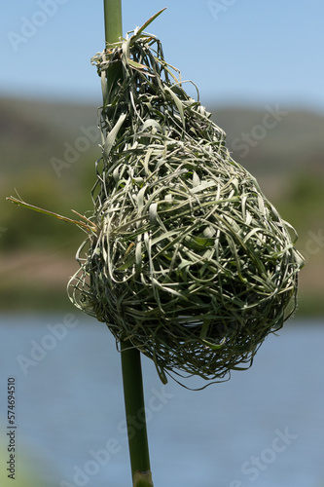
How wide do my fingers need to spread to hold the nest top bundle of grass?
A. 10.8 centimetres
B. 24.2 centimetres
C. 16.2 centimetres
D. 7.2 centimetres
A

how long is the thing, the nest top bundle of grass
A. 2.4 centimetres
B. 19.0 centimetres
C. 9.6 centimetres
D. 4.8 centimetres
B

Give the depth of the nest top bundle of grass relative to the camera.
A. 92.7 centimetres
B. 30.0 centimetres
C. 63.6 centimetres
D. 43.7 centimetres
D

